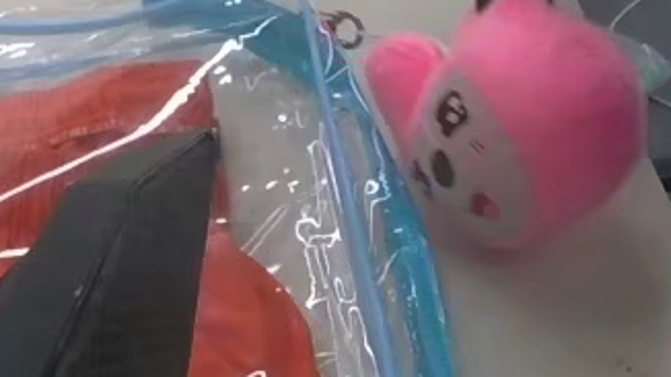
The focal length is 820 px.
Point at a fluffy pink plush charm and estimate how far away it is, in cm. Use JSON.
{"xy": [519, 124], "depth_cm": 22.4}
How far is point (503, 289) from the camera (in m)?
0.267
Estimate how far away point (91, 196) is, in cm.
7.5
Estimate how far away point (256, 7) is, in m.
0.347
